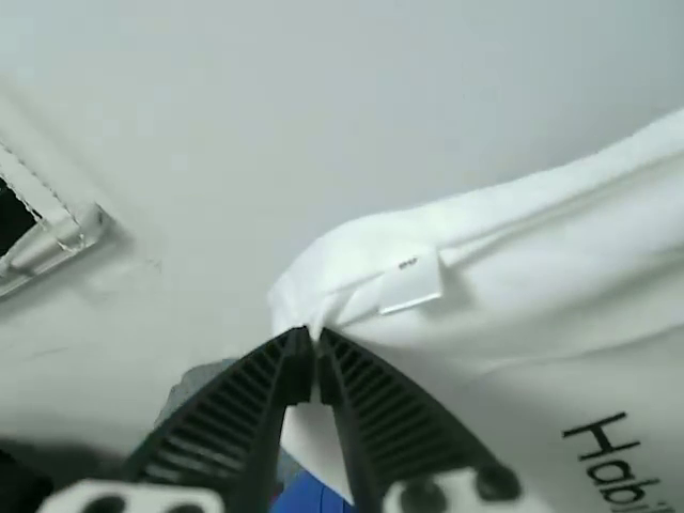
The point at <171, 55> sits 0.433m from the camera.
The distance from the light-coloured rail-like fitting at <59, 235> to the point at <384, 397> is 0.509m.
In camera coordinates, the light-coloured rail-like fitting at <59, 235> has a depth of 0.509m.
The difference in camera distance, the point at <41, 412> minus the point at <107, 177>, is 0.235m.
The point at <414, 428> has a depth from the camera of 0.093m.
Looking through the camera, the point at <330, 362> is about 0.120m away.
